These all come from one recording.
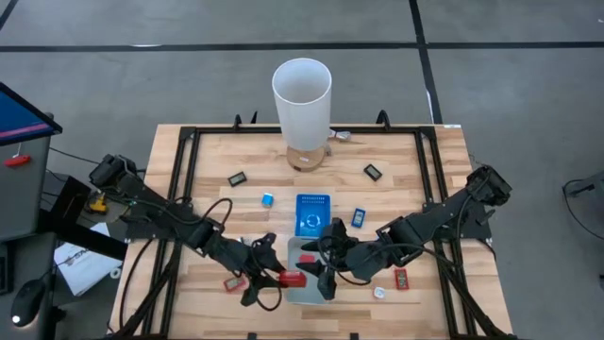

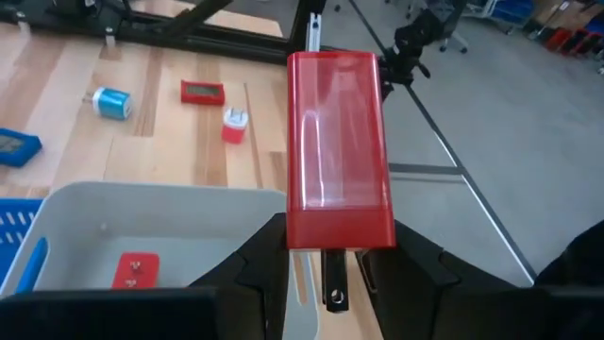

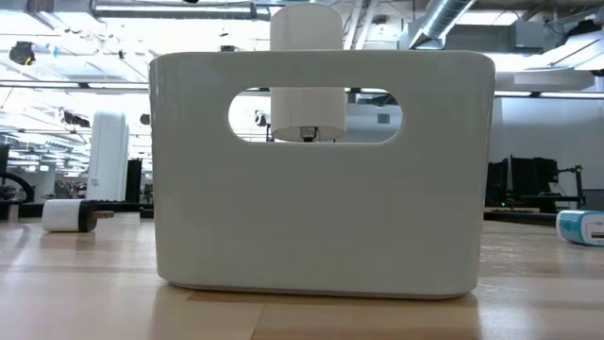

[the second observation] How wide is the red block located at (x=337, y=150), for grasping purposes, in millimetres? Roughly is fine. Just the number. 26
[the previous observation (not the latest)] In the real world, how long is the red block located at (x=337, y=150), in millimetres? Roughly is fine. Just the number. 56
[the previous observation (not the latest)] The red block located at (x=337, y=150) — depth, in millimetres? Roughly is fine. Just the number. 81
